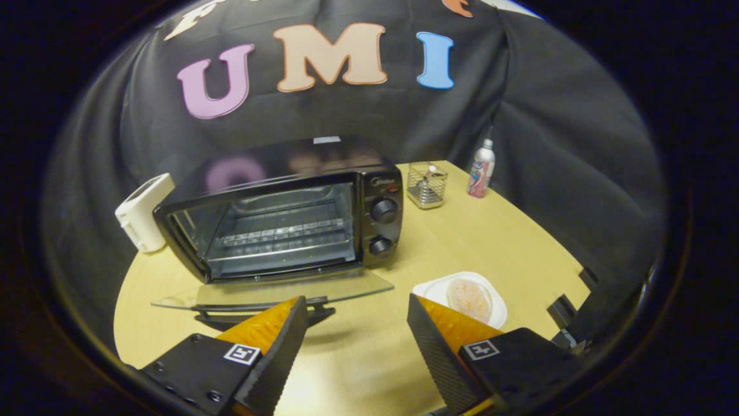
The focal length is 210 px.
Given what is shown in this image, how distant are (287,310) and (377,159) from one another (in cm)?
23.1

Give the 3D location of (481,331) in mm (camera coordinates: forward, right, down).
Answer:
(77, 58, 70)

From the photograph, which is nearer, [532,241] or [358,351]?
[358,351]

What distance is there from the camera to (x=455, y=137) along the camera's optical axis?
791 millimetres

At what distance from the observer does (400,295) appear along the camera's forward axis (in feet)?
0.96

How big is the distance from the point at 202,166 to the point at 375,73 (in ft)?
1.95

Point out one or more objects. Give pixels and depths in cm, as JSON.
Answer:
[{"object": "oven", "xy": [285, 214], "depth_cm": 40.8}, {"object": "plate", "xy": [434, 289], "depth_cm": 29.2}, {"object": "food", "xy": [470, 299], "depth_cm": 23.8}, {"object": "pale wood desk", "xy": [355, 359], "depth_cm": 20.0}]

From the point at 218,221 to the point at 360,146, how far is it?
29.5 centimetres

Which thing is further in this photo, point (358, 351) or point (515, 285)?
point (515, 285)

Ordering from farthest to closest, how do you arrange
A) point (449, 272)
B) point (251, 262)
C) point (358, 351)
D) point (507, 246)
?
point (507, 246) > point (449, 272) > point (251, 262) > point (358, 351)

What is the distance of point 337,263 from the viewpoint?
12.05 inches

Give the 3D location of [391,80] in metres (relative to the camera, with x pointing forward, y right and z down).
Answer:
(0.590, 0.079, -0.495)

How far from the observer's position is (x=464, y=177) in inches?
26.66

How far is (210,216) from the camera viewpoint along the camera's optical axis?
0.928ft

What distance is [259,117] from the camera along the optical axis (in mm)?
552

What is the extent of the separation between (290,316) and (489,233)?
0.44 metres

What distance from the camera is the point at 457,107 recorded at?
0.70 metres

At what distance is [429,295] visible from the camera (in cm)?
28.3
